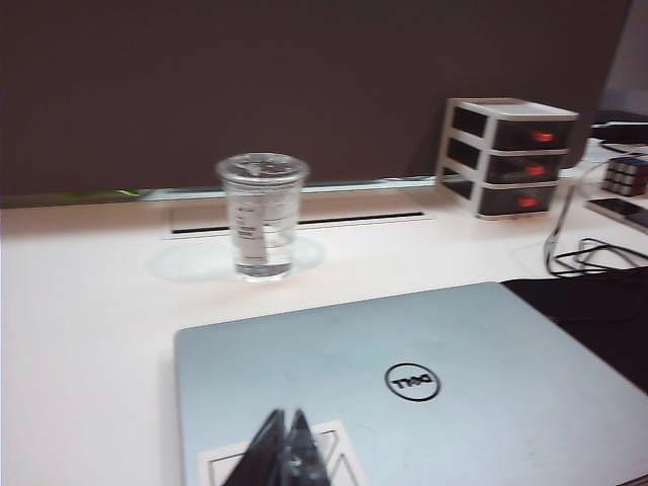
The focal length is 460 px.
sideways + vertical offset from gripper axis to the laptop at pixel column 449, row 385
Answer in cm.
The gripper should go 9.2 cm right and 17.1 cm down.

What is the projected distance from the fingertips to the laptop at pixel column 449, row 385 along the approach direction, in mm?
Around 178 mm forward.

